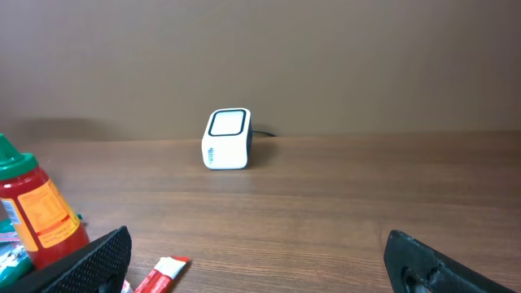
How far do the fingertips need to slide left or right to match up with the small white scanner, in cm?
left 6 centimetres

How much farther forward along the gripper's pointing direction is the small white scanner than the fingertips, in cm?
40 centimetres

